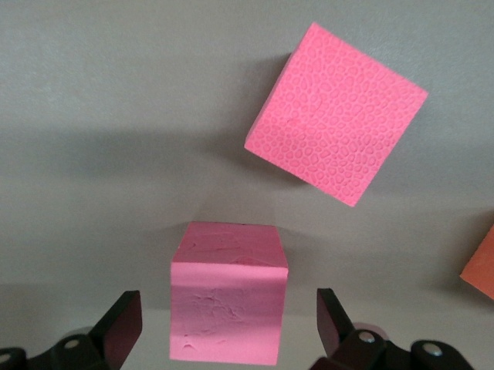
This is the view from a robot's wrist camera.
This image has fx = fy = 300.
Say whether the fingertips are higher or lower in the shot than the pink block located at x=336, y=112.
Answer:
In the shot, the fingertips appear lower than the pink block located at x=336, y=112.
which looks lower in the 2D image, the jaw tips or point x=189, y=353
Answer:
In the 2D image, point x=189, y=353 appears lower than the jaw tips.
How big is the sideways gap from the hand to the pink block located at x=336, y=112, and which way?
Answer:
Just about 4.9 cm right.
